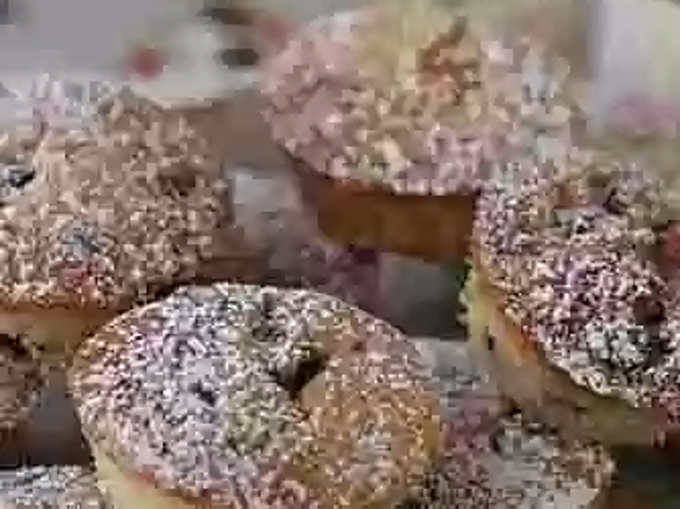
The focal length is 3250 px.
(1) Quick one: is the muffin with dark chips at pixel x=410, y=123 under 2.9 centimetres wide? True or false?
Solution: False.
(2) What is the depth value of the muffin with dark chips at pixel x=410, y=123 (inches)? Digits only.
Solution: 28.1
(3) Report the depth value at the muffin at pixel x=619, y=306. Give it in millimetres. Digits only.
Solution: 650
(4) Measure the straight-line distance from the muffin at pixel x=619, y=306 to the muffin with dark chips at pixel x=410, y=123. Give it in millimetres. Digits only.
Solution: 85
